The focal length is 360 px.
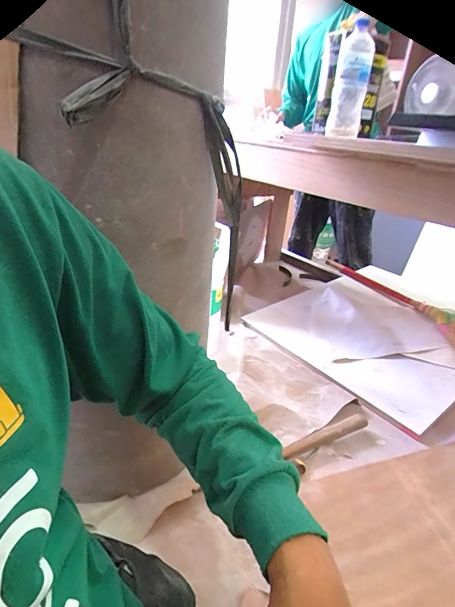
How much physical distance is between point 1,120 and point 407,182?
0.655 metres

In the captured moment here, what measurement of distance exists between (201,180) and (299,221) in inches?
54.96

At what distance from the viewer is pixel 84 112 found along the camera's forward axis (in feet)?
1.059

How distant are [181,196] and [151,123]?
0.087 metres

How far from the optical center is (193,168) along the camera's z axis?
0.434 metres

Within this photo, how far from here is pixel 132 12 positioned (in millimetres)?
327

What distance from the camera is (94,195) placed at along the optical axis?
388 millimetres

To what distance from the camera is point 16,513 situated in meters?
0.192

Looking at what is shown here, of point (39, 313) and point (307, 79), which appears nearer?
point (39, 313)

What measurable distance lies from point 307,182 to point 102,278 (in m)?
0.688

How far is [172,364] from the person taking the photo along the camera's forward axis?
366 mm

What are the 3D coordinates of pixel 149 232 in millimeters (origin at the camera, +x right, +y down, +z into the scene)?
(-92, -83, 428)

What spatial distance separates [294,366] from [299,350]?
83 millimetres

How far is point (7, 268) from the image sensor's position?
8.33 inches

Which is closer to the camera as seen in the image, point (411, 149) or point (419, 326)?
point (411, 149)

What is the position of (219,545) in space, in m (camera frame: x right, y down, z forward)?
(-0.012, 0.371, 0.556)

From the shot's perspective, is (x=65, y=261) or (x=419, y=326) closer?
(x=65, y=261)

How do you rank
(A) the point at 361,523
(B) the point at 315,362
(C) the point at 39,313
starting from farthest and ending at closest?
1. (B) the point at 315,362
2. (A) the point at 361,523
3. (C) the point at 39,313

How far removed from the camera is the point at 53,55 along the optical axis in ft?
1.069

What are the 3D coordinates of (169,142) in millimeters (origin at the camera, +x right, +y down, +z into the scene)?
(-64, -178, 401)

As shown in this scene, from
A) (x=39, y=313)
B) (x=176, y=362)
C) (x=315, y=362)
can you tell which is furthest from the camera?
(x=315, y=362)

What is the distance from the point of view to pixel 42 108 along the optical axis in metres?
0.346

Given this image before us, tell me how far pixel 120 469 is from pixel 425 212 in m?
0.700
